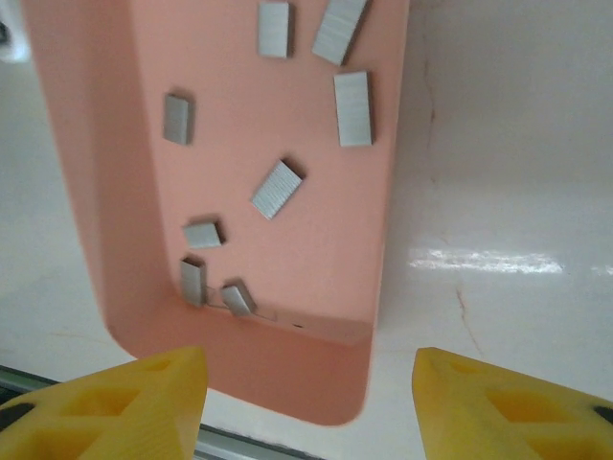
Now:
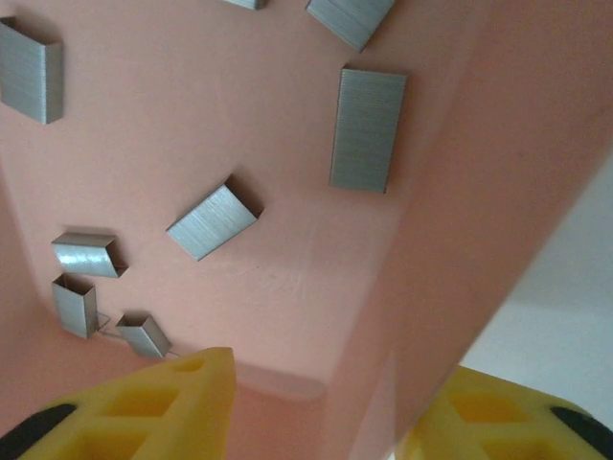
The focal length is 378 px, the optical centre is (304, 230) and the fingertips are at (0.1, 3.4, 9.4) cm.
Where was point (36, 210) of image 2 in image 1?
[174, 208]
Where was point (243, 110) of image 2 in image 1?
[287, 114]
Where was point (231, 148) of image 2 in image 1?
[283, 139]
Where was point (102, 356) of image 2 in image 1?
[208, 322]
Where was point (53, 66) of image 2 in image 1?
[190, 112]
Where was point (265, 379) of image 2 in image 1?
[325, 328]
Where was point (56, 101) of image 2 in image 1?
[190, 132]
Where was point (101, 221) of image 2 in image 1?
[210, 208]
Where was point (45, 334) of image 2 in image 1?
[172, 309]
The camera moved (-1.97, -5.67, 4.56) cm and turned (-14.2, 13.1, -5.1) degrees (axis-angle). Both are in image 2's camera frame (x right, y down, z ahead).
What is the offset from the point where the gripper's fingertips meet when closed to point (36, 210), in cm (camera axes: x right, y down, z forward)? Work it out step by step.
Same point in image 1: (174, 208)
Lens distortion: small
Without the rotation = (174, 208) rotated by (14.2, -13.1, 5.1) degrees = (64, 83)
Parallax in y = 83 − 210 = -127 px
Pixels from centre = 83 − 230 = -147 px
Depth = (focal length × move down − pixels from centre × move ahead) / parallax = (378 × (-5.67) − (-147) × 4.56) / (-127) = (-2143.26 − (-670.32)) / (-127) = -1472.94 / (-127) = 11.6 cm
Right of the camera = (x − centre x) × depth / focal length = (36 − 304) × 11.6 / 378 = -8.2 cm
Down from the camera = (y − centre y) × depth / focal length = (210 − 230) × 11.6 / 378 = -0.6 cm
From the fingertips = (right, down, depth) − fingertips = (-8.2, -0.6, 11.6) − (0.1, 3.4, 9.4) = (-8.3, -4.0, 2.2) cm
Between the fingers? no
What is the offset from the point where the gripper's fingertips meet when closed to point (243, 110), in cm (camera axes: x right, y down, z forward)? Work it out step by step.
Same point in image 1: (287, 114)
Lens distortion: small
Without the rotation = (287, 114) rotated by (14.2, -13.1, 5.1) degrees = (207, -12)
Parallax in y = -12 − 110 = -122 px
Pixels from centre = -12 − 230 = -242 px
Depth = (focal length × move down − pixels from centre × move ahead) / parallax = (378 × (-5.67) − (-242) × 4.56) / (-122) = (-2143.26 − (-1103.52)) / (-122) = -1039.74 / (-122) = 8.5 cm
Right of the camera = (x − centre x) × depth / focal length = (243 − 304) × 8.5 / 378 = -1.4 cm
Down from the camera = (y − centre y) × depth / focal length = (110 − 230) × 8.5 / 378 = -2.7 cm
From the fingertips = (right, down, depth) − fingertips = (-1.4, -2.7, 8.5) − (0.1, 3.4, 9.4) = (-1.5, -6.1, -0.9) cm
Between the fingers? no
